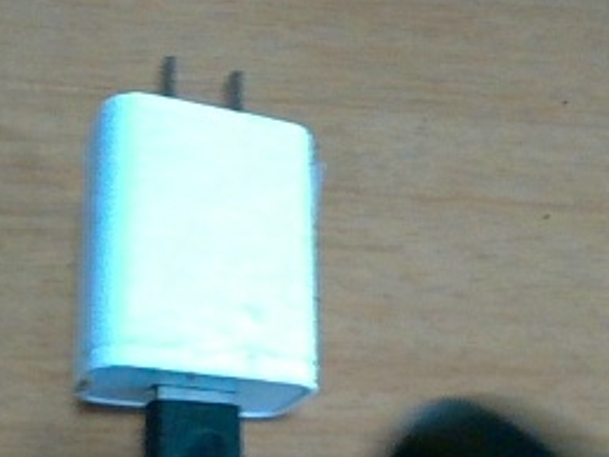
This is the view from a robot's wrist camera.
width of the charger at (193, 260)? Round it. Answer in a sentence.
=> For the charger at (193, 260), the width is 4 centimeters.
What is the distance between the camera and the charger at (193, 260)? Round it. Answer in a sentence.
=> The charger at (193, 260) has a depth from the camera of 16 centimeters.
